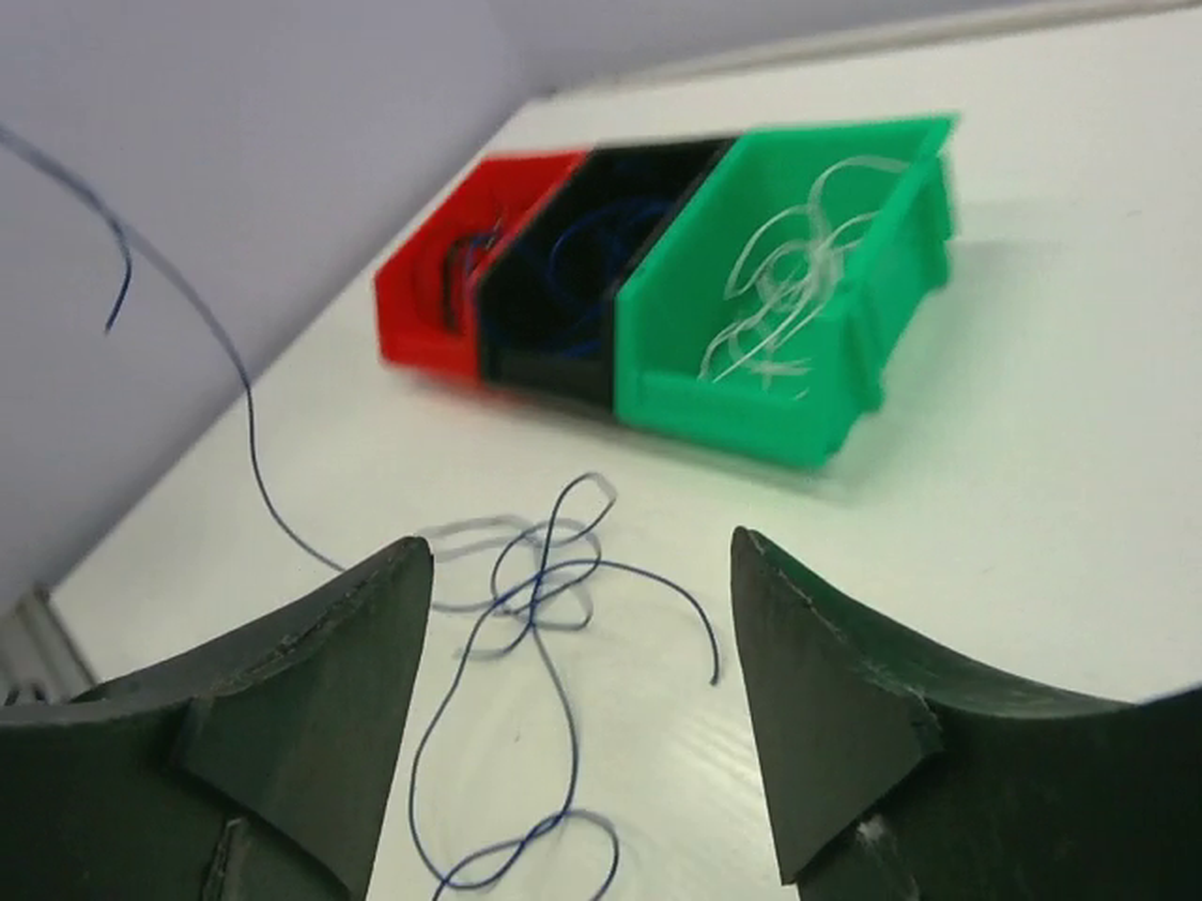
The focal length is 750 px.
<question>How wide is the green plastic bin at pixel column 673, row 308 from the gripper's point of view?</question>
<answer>Approx. 0.156 meters.</answer>
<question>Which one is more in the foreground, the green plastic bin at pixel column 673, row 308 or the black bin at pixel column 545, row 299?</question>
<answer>The green plastic bin.</answer>
